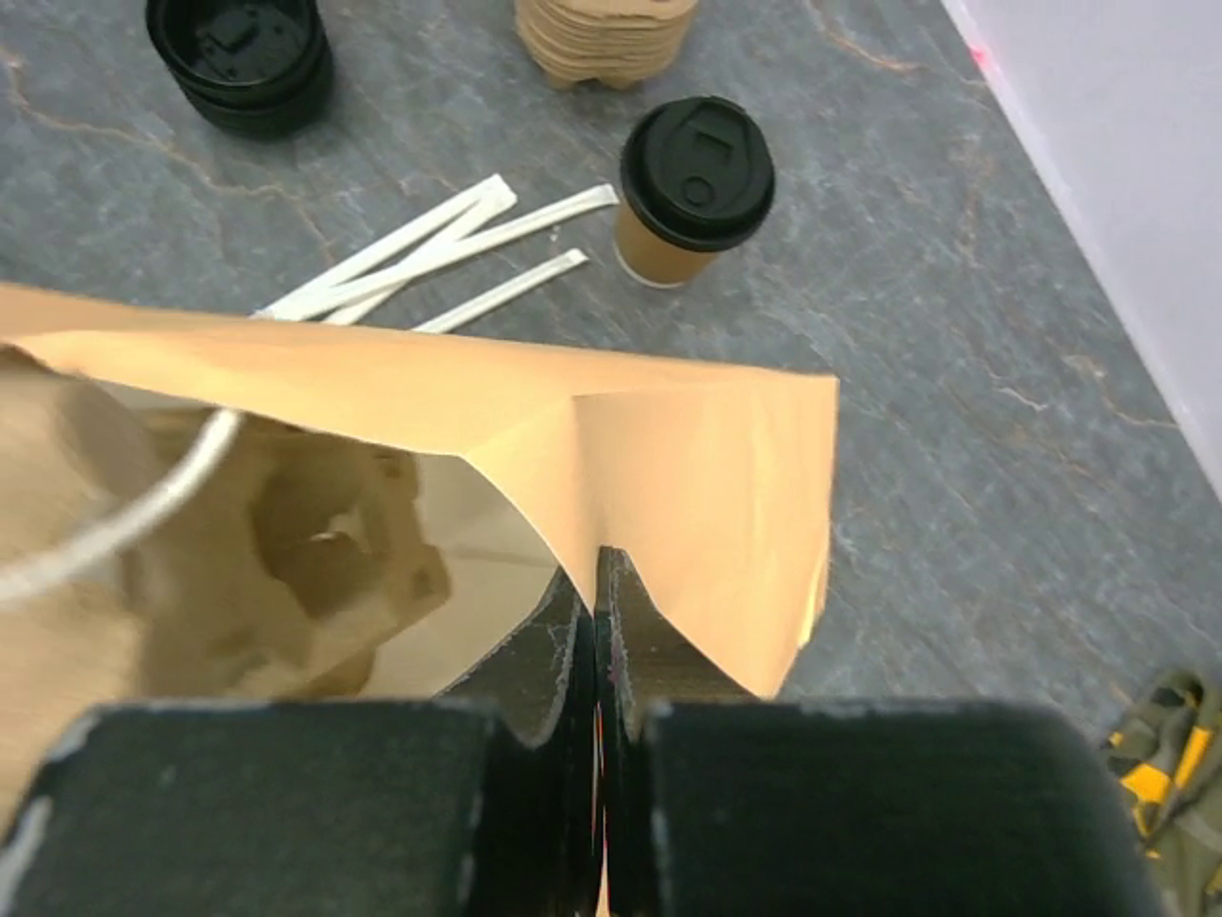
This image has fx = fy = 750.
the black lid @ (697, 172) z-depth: 0.400m
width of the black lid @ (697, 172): 0.085m
